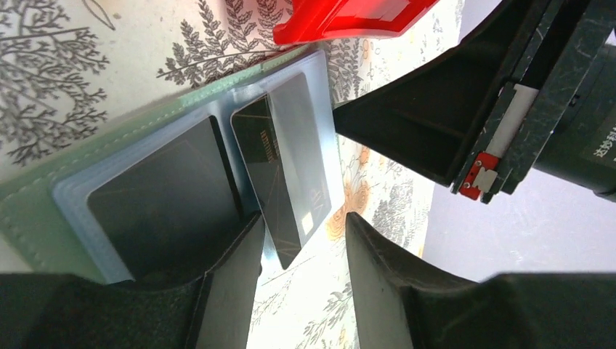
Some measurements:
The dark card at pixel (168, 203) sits 0.064 m from the gripper's fingertips.
